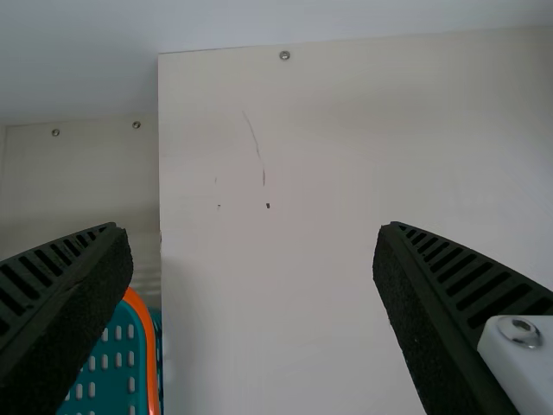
What's the camera depth reading for the scratch at (253, 136)? Tell me briefly. Answer: 17.1 inches or so.
Can you tell if point (301, 220) is more than 6.5 inches away from the camera? Answer: yep
How far into the scene is point (198, 103), counting from the camera? Tell me briefly. Answer: 17.6 inches or so.
How far away does point (531, 77) sit from the point where this was shot? Answer in a sentence. Answer: The depth is 18.2 inches.
How far off is point (455, 231) from the scratch at (253, 136)? Tell me briefly. Answer: roughly 10.8 inches
